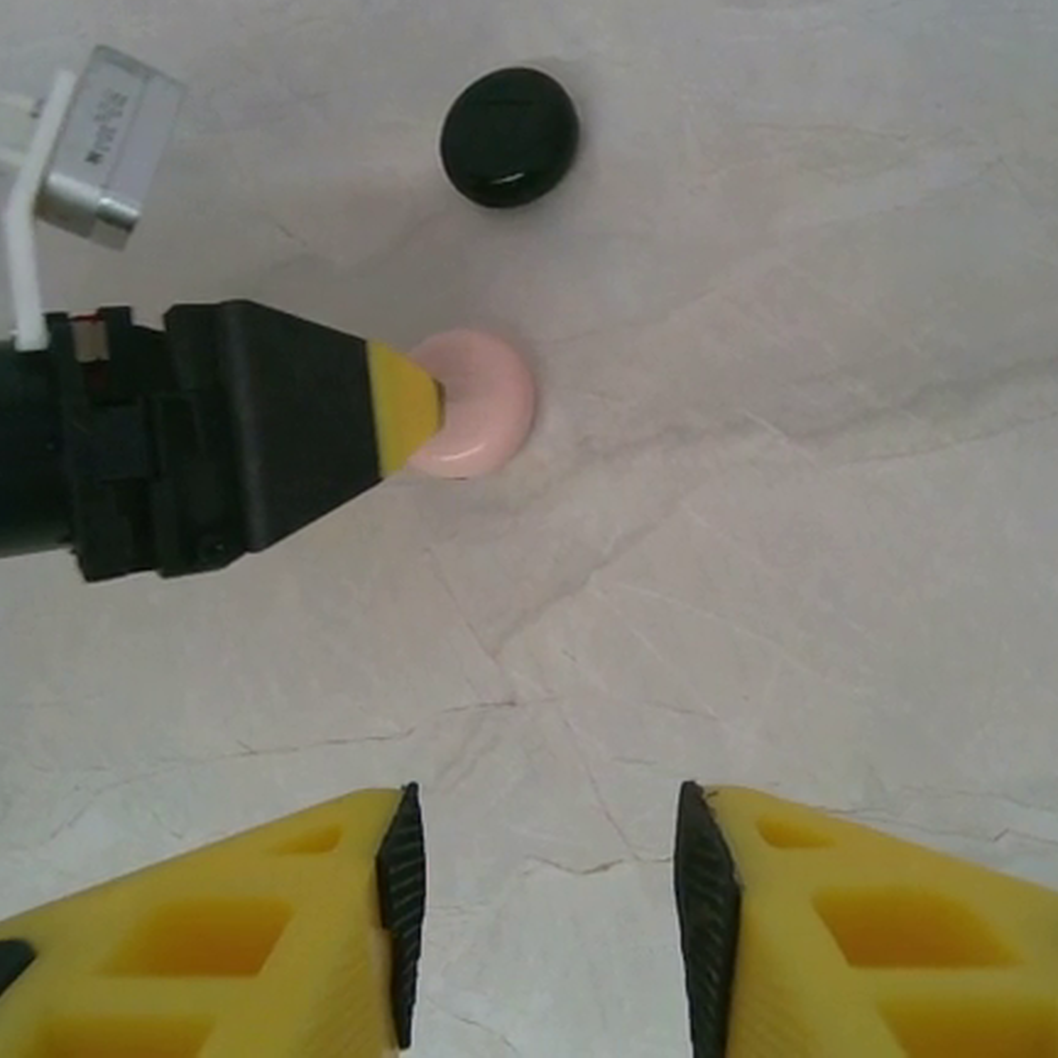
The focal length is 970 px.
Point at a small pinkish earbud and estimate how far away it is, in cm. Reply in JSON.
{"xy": [486, 383], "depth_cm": 31.4}
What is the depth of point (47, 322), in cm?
22.8
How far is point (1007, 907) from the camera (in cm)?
6.5
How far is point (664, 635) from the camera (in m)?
0.285
